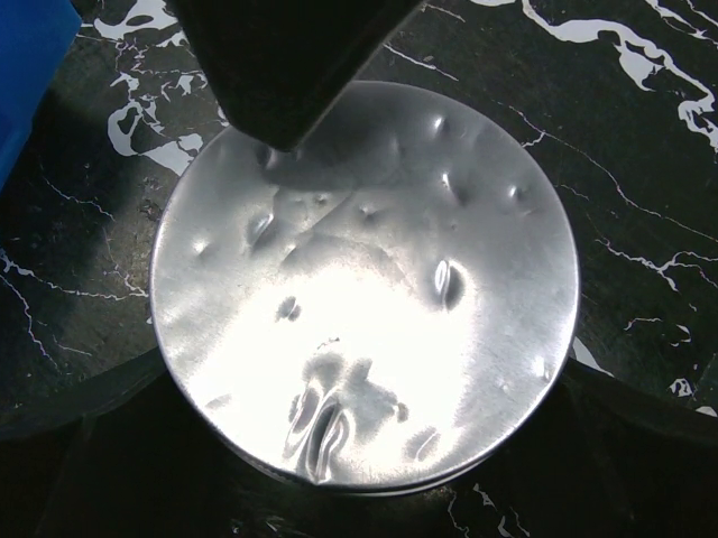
### how far is it the surface at (517, 230) to the surface at (309, 241)
Tell me briefly.
My estimate is 1.6 in.

### What's the range from the camera to the surface at (650, 280)? Tell me briefly.
That's 6.5 in.

### Find the distance between the surface at (309, 241) and the camera. Tell me briefly.
3.6 in.

